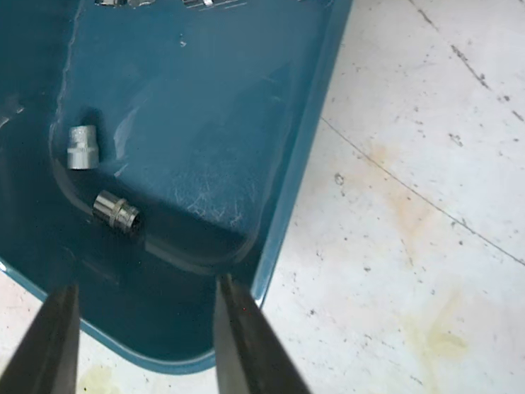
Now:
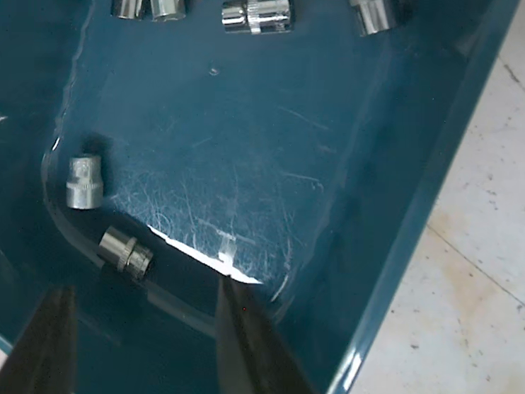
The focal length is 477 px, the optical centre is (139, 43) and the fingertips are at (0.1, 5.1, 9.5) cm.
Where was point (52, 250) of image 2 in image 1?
[57, 210]
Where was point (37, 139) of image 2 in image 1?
[42, 116]
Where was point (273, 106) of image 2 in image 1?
[229, 66]
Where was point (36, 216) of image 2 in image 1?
[44, 181]
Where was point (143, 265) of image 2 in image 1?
[130, 220]
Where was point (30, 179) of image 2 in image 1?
[38, 153]
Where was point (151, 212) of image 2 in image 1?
[139, 171]
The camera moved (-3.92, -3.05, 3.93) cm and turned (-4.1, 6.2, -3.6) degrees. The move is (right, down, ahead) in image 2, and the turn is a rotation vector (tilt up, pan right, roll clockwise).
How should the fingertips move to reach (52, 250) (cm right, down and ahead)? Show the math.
Match in image 1: (57, 210)
Lens distortion: small
Corrected for the turn = (57, 210) rotated by (4.1, -6.2, 3.6) degrees = (-4, 169)
Shift in y = 169 - 250 = -81 px
Pixels from centre = 169 - 43 = 126 px
Depth = (focal length * move down - pixels from centre * move ahead) / shift = (477 * (-3.05) - 126 * 3.93) / (-81) = (-1454.85 - 495.18) / (-81) = -1950.03 / (-81) = 24.1 cm
Right of the camera: about -4.4 cm
Down from the camera: about 9.7 cm
Offset = (right, down, depth) - fingertips = (-4.4, 9.7, 24.1) - (0.1, 5.1, 9.5) = (-4.5, 4.6, 14.6) cm
Between the fingers? no
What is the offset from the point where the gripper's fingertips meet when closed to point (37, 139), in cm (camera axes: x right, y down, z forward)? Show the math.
Match in image 1: (42, 116)
Lens distortion: small
Corrected for the turn = (42, 116) rotated by (4.1, -6.2, 3.6) degrees = (-16, 75)
Shift in y = 75 - 139 = -64 px
Pixels from centre = 75 - 43 = 32 px
Depth = (focal length * move down - pixels from centre * move ahead) / shift = (477 * (-3.05) - 32 * 3.93) / (-64) = (-1454.85 - 125.76) / (-64) = -1580.61 / (-64) = 24.7 cm
Right of the camera: about -5.3 cm
Down from the camera: about 4.6 cm
Offset = (right, down, depth) - fingertips = (-5.3, 4.6, 24.7) - (0.1, 5.1, 9.5) = (-5.4, -0.5, 15.2) cm
Between the fingers? no
